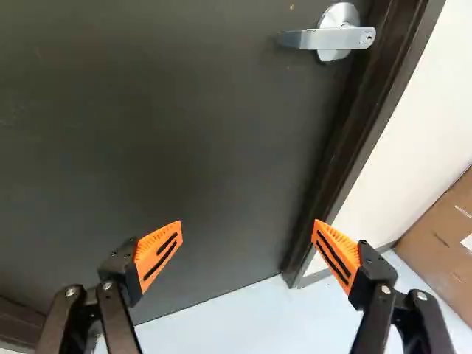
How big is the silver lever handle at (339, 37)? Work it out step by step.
Actual span ≈ 13.9 cm
Edge pixels: (278, 39), (374, 37)
Apparent span = √((374 − 278)² + (39 − 37)²) = 96 px
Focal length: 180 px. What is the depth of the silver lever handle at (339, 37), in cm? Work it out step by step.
Depth = focal length × actual span ÷ apparent span = 180 × 13.9 ÷ 96 = 26.1 cm
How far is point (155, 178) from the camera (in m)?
0.357
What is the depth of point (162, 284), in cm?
59.4
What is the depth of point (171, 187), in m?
0.381
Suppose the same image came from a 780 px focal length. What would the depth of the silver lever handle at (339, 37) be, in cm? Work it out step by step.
Depth = focal length × actual span ÷ apparent span = 780 × 13.9 ÷ 96 = 112.9 cm
